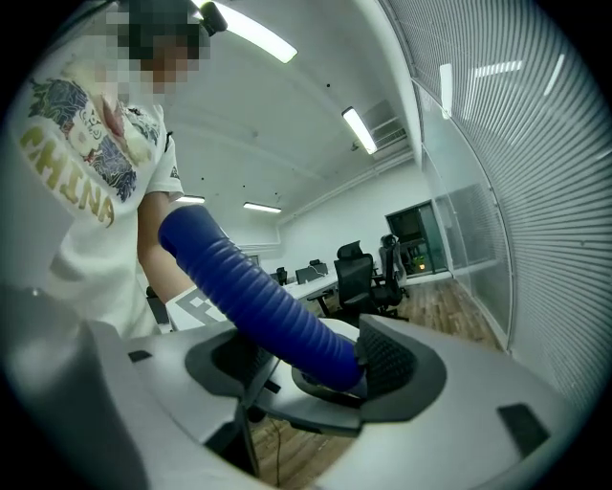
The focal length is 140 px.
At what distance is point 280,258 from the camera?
554.8cm

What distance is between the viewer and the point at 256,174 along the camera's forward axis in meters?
3.269

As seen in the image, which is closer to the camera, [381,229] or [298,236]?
[381,229]

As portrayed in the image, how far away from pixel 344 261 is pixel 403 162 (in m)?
3.151

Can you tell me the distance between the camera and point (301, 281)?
7.352 ft

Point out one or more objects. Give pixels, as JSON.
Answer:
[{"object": "blue grip", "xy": [272, 300]}]

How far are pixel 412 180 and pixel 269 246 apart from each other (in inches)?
190.56

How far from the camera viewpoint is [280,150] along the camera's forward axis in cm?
277.8

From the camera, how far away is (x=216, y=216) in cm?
403.8

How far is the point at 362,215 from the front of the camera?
3.664 metres

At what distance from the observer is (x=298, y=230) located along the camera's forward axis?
503.2cm

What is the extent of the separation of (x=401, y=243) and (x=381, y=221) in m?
0.770

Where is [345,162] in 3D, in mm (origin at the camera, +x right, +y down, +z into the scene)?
(964, -2247, 3521)

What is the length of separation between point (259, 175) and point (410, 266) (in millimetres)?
4468

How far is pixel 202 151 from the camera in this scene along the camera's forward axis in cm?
210.7

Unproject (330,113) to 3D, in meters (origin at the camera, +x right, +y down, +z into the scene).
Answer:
(0.381, -2.462, 2.122)

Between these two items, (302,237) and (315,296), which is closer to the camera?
(315,296)
